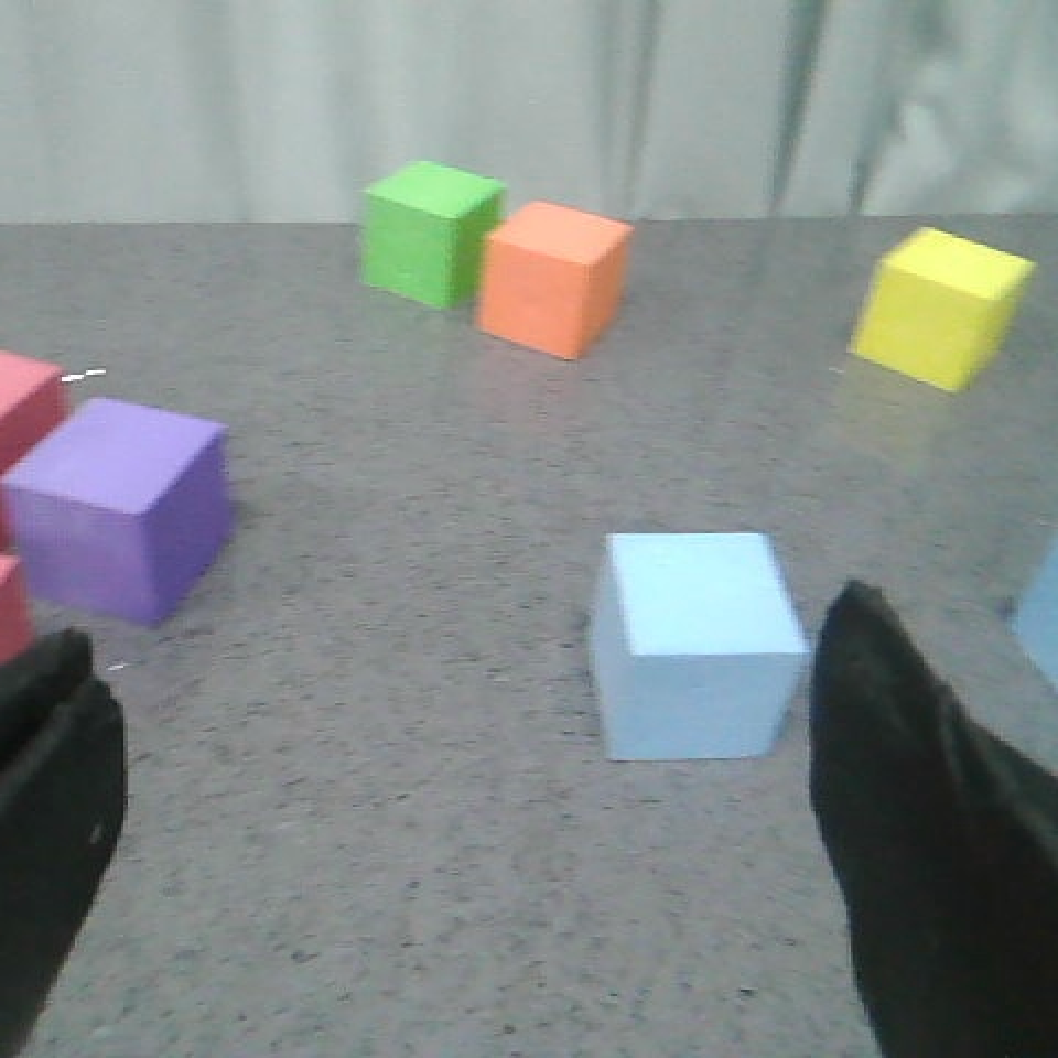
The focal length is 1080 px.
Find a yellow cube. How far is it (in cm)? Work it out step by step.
Position in the image: (942, 303)
Opposite edges: (913, 375), (965, 241)
Span in pixels = √((965 - 913)² + (375 - 241)²) = 144 px
Real span ≈ 7.9 cm
Depth = focal length × real span / span in pixels = 1080 × 7.9 / 144 = 59.2 cm
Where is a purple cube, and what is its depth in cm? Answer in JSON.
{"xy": [120, 508], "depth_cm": 39.8}
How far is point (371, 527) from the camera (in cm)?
48.6
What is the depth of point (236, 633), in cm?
43.3
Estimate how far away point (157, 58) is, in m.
0.655
